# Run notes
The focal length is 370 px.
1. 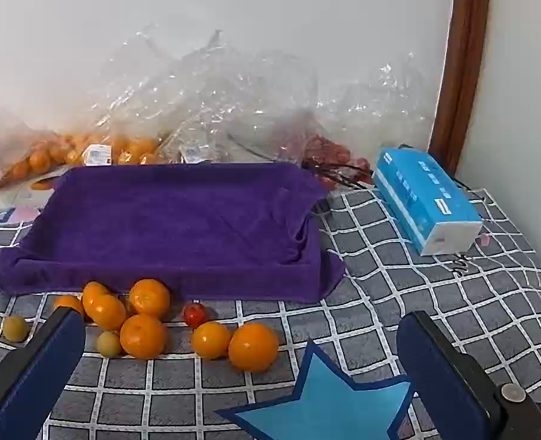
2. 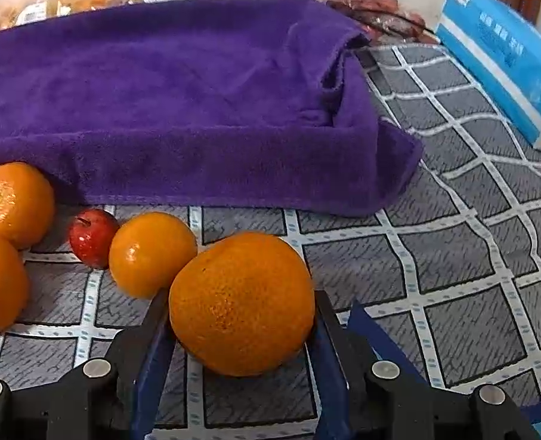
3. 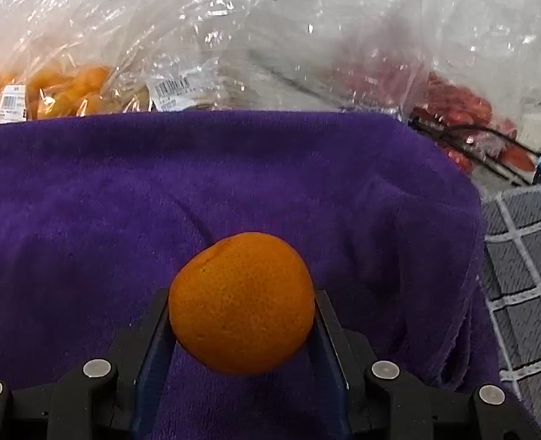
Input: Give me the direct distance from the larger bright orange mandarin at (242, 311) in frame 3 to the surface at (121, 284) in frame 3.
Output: I'd say 3.8 inches.
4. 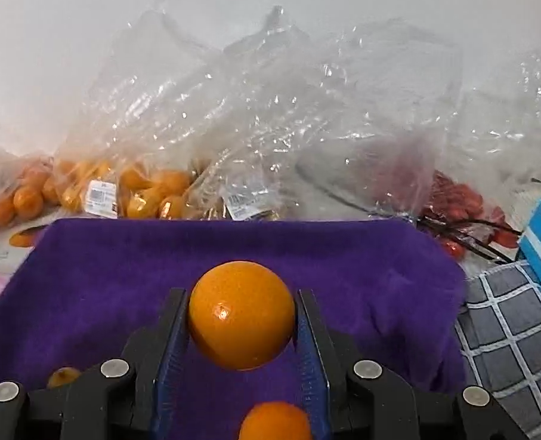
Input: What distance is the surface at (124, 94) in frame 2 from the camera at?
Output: It's about 8.8 inches away.
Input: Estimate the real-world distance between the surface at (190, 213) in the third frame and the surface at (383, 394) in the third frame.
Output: Best guess: 5.7 inches.
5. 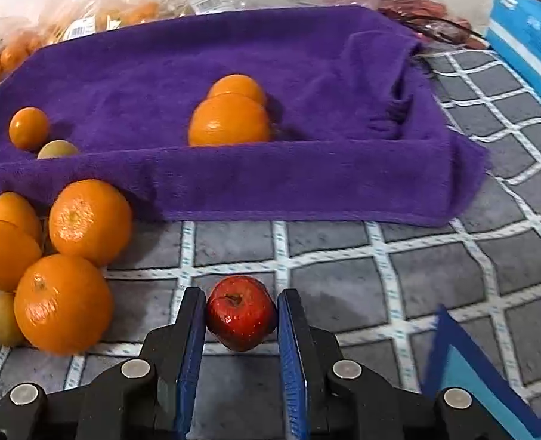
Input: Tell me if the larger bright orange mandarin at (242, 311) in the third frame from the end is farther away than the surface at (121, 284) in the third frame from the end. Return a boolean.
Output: False
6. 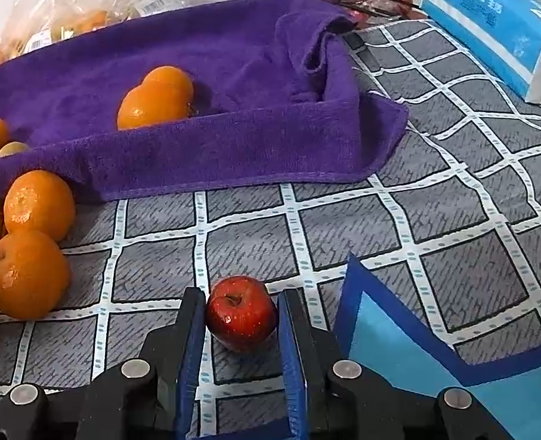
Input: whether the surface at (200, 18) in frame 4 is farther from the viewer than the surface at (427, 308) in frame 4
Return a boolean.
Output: True
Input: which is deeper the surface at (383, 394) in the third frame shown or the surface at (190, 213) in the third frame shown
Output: The surface at (190, 213) in the third frame shown, I'd say.
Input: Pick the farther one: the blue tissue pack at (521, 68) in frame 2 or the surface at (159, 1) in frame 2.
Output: The surface at (159, 1) in frame 2, by depth.
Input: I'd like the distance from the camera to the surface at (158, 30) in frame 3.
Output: I'd estimate 9.1 inches.
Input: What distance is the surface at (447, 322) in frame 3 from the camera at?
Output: Estimated at 4.5 inches.
